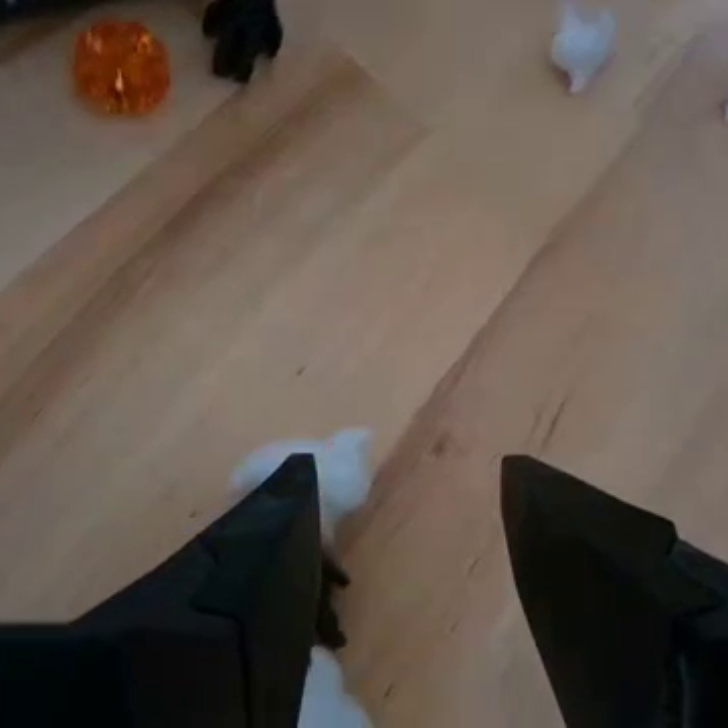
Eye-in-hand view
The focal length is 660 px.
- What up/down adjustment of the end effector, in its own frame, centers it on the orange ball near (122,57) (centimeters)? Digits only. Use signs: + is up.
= 7.3
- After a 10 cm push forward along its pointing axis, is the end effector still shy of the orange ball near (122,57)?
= No
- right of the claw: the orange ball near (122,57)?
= No
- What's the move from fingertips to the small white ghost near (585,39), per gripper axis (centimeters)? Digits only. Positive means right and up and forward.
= 6.1, 8.4, 13.8
